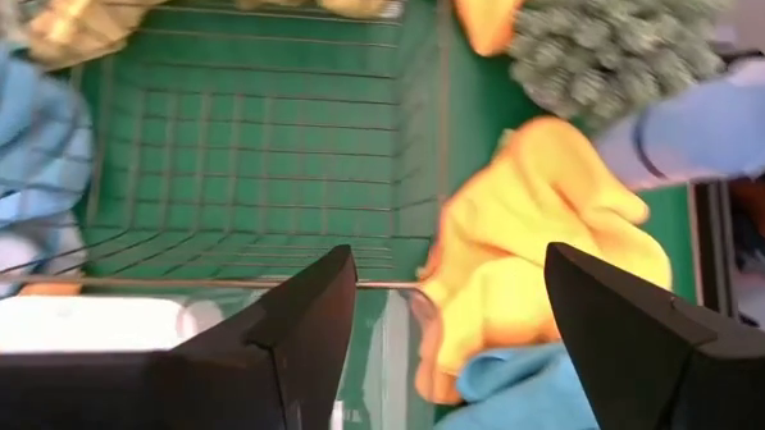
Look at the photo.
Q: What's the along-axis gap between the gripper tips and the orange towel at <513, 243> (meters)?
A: Around 0.218 m.
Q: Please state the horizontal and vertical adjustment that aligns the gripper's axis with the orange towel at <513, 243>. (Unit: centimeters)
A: 7.7 cm to the right, 10.2 cm down.
